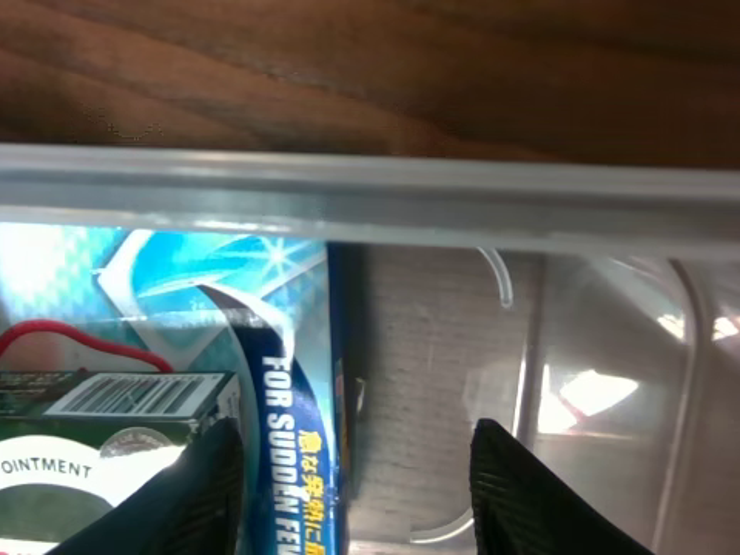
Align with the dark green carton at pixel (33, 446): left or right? left
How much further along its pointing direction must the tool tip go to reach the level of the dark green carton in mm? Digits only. 7
